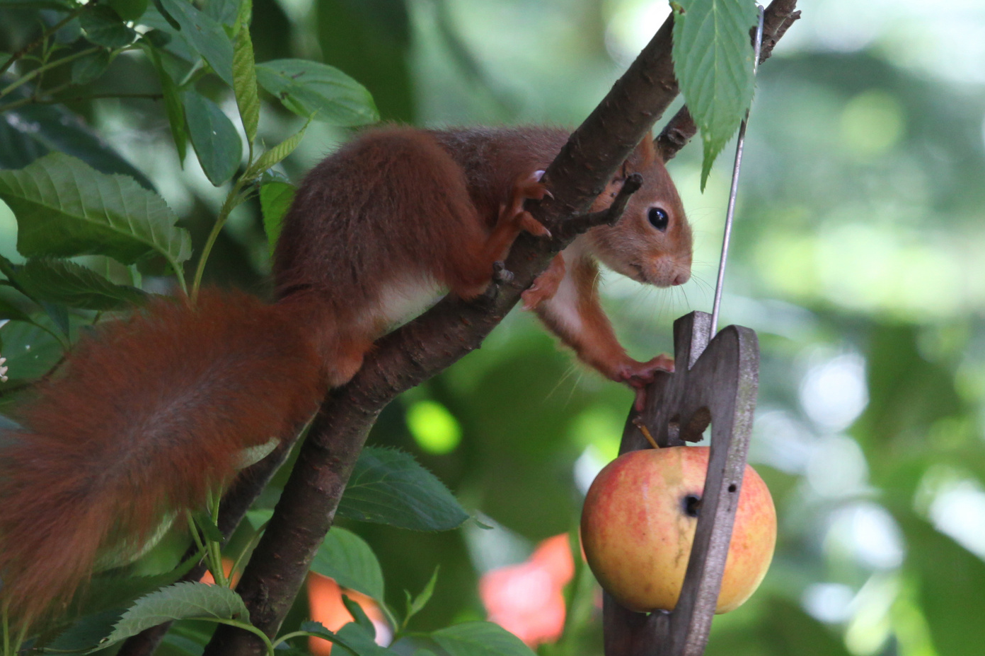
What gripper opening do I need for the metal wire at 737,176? 0.2 cm
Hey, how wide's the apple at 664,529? 6.8 cm
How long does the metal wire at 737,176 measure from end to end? 11.7 cm
